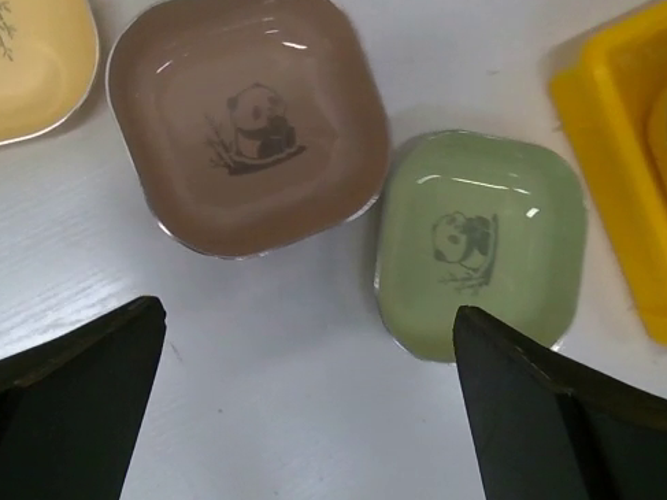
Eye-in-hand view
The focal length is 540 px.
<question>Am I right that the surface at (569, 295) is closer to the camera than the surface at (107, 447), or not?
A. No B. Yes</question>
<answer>A</answer>
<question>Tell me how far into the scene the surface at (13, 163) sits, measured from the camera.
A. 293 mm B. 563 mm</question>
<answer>A</answer>
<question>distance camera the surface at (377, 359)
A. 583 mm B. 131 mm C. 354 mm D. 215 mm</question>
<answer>C</answer>
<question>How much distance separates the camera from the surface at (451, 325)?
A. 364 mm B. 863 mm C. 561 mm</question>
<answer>A</answer>
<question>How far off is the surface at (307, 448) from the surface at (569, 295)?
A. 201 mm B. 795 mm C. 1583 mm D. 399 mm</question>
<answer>A</answer>
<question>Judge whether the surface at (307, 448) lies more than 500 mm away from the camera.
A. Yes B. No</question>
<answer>B</answer>
